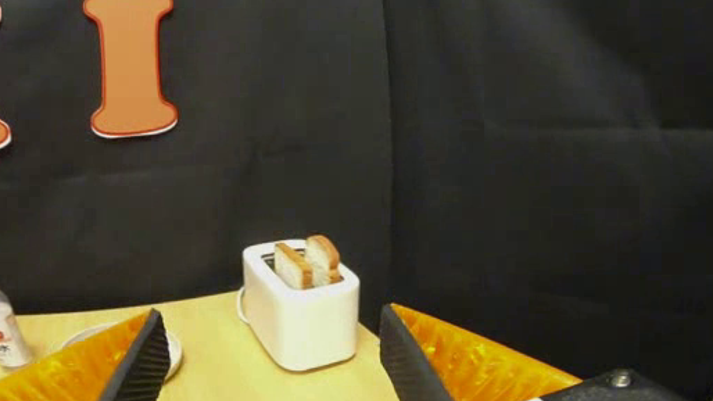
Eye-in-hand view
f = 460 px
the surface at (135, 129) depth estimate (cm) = 74
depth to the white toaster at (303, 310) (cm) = 56
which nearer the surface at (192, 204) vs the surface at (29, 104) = surface at (29, 104)
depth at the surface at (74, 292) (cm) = 76
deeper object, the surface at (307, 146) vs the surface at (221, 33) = surface at (307, 146)
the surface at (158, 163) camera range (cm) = 78
